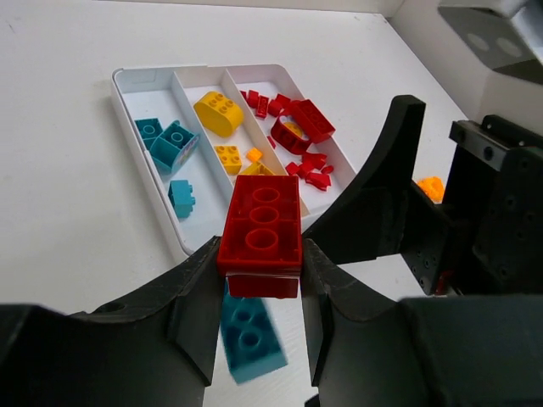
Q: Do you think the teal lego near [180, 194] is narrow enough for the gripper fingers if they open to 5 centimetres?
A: Yes.
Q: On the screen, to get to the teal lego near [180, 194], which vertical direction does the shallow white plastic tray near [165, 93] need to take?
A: Down.
